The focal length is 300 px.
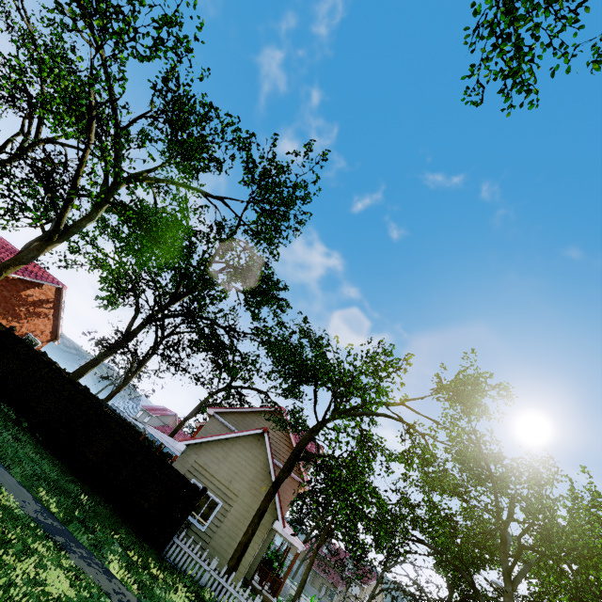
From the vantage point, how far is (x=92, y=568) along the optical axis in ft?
23.8

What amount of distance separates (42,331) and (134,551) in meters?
24.5

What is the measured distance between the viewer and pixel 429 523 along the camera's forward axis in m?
11.9

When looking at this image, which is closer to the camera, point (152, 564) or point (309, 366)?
point (152, 564)

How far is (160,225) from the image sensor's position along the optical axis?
10.5 m

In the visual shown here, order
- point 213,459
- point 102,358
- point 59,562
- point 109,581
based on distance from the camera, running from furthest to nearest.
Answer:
point 102,358 > point 213,459 > point 109,581 > point 59,562

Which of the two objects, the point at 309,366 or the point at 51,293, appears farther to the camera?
the point at 51,293

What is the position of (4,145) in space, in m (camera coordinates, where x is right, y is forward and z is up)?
(-32.69, 33.16, 17.15)

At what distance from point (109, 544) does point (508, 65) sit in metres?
21.6

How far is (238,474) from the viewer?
1631 cm

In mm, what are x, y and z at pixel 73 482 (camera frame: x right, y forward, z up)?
(-8437, 11180, -6725)

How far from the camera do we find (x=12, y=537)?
601cm

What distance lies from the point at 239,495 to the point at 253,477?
1.05 m

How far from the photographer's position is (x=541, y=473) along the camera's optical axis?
1580cm

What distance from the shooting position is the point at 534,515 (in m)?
9.58

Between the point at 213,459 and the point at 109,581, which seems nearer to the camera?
the point at 109,581

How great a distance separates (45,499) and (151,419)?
2703 inches

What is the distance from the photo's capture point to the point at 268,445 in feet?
56.1

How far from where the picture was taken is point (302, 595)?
141ft

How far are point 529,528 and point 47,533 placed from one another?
577 inches

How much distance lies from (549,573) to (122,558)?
42.2 ft

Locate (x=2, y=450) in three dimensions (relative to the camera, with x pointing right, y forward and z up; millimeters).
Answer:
(-9302, 9375, -4644)

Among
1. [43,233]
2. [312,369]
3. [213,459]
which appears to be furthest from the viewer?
[213,459]
